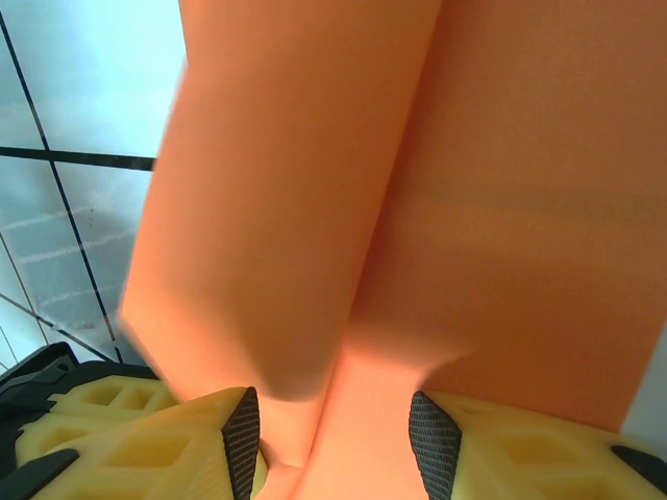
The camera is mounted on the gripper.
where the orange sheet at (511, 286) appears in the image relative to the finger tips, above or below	Above.
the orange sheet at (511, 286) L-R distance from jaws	Right: 2.8 centimetres.
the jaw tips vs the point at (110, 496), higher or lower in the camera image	Higher.
